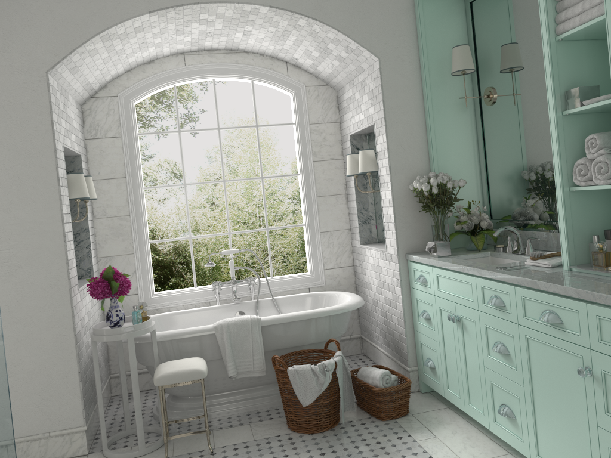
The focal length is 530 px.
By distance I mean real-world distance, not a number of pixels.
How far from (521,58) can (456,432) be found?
8.68ft

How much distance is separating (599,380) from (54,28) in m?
3.96

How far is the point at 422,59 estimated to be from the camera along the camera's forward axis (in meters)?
4.32

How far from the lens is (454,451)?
3.33 m

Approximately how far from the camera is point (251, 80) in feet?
17.4

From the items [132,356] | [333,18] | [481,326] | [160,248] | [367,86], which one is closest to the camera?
[481,326]

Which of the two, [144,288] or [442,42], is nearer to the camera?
[442,42]

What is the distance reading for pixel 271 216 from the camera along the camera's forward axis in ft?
34.3

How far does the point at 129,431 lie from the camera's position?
405cm

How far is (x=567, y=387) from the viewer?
8.48 ft

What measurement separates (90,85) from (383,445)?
12.4 ft

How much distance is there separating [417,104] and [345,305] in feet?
5.81

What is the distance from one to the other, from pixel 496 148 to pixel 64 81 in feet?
11.3

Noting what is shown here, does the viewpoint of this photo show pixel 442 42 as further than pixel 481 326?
Yes

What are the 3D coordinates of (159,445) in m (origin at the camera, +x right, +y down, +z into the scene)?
(-1.05, 1.71, 3.78)

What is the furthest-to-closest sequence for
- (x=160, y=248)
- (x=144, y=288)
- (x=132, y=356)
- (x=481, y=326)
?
(x=160, y=248) > (x=144, y=288) > (x=132, y=356) > (x=481, y=326)

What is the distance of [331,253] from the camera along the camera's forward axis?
5.45 meters

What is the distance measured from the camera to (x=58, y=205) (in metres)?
3.76

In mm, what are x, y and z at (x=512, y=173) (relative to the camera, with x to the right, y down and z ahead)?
(1572, -251, 4020)

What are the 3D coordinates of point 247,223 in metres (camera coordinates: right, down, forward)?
(-1.13, 0.34, 10.36)

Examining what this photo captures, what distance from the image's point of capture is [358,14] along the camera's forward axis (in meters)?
4.26

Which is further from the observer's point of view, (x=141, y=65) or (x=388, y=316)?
(x=141, y=65)

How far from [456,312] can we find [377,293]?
52.4 inches
